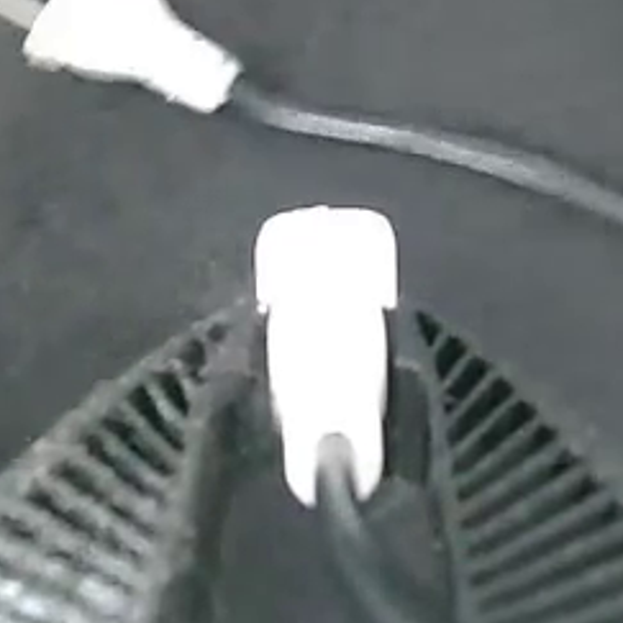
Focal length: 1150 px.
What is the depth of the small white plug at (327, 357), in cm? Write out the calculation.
Actual size ≈ 1.3 cm
Opposite edges: (267, 357), (388, 357)
Size in pixels = 388 - 267 = 121 px
Depth = focal length · actual size / size in pixels = 1150 · 1.3 / 121 = 12.4 cm
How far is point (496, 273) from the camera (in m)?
0.217
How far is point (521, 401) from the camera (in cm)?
11.1
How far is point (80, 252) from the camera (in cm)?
23.6
